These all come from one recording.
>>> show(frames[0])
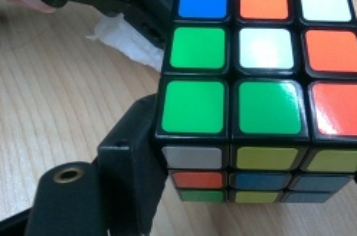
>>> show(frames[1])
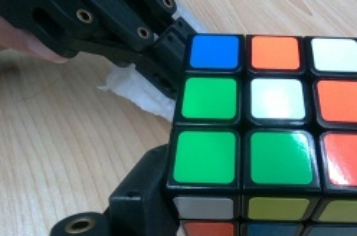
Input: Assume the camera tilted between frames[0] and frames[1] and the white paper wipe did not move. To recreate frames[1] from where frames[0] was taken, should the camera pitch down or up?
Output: up
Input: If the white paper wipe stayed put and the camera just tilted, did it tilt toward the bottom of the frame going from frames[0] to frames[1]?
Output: no
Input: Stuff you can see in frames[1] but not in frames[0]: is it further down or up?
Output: up
